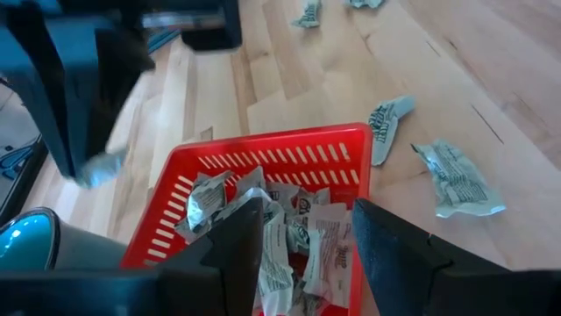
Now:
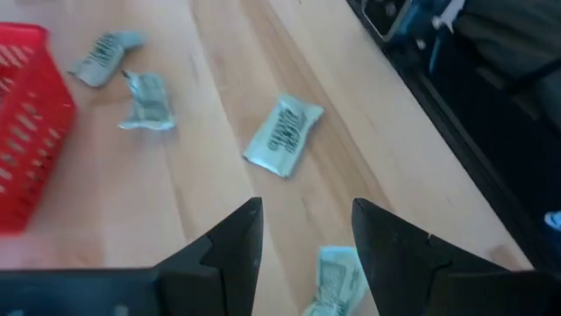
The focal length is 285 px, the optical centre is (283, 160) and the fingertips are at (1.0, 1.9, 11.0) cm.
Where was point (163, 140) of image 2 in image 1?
[482, 224]
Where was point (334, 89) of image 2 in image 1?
out of view
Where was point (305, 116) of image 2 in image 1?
out of view
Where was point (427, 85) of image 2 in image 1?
out of view
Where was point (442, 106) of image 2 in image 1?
out of view
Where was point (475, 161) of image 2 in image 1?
out of view
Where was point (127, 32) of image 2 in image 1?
[397, 101]
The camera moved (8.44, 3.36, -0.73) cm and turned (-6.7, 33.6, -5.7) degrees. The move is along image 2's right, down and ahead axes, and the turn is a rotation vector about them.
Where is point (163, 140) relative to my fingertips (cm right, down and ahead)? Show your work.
Same point in image 1: (482, 224)
Lens distortion: small
With the camera's turn undone = (482, 224) rotated by (6.7, -33.6, 5.7) degrees = (284, 189)
Parallax in x = 284 - 163 = 121 px
Pixels from centre = 284 - 283 = 1 px
Depth = (focal length * move right - pixels from centre * move ahead) / parallax = (285 * 8.44 - 1 * (-0.73)) / 121 = (2405.4 - (-0.73)) / 121 = 2406.13 / 121 = 19.9 cm
Right of the camera = (x - centre x) * depth / focal length = (163 - 283) * 19.9 / 285 = -8.4 cm
Down from the camera = (y - centre y) * depth / focal length = (140 - 160) * 19.9 / 285 = -1.4 cm
Offset = (right, down, depth) - fingertips = (-8.4, -1.4, 19.9) - (1.0, 1.9, 11.0) = (-9.4, -3.3, 8.9) cm
Between the fingers? no
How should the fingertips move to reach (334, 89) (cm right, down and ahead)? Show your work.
Same point in image 1: out of view, so can't triangulate
Depth by eye ~ 23.0 cm
Right of the camera = (x - centre x) * depth / focal length = (334 - 283) * 23.0 / 285 = 4.1 cm
Down from the camera = (y - centre y) * depth / focal length = (89 - 160) * 23.0 / 285 = -5.7 cm
Offset = (right, down, depth) - fingertips = (4.1, -5.7, 23.0) - (1.0, 1.9, 11.0) = (3.1, -7.6, 12.0) cm
Between the fingers? no
